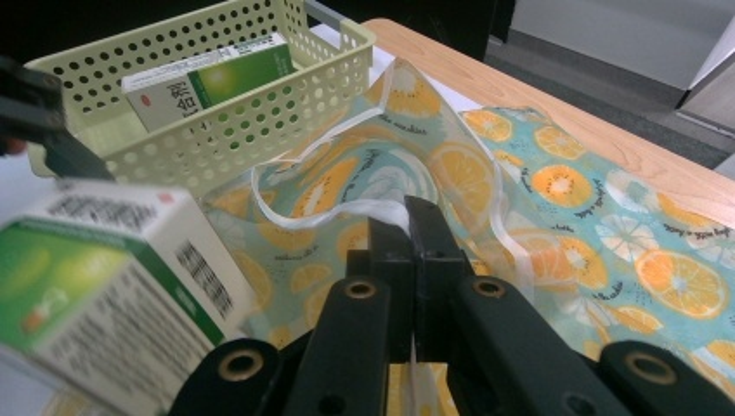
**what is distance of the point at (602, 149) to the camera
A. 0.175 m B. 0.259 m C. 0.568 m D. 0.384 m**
D. 0.384 m

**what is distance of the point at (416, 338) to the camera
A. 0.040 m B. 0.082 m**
B. 0.082 m

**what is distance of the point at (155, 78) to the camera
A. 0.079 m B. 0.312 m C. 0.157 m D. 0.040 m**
B. 0.312 m

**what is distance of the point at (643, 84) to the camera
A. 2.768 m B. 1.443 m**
B. 1.443 m

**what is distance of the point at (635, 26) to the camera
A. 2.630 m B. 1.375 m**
B. 1.375 m

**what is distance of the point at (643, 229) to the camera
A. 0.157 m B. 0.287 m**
B. 0.287 m

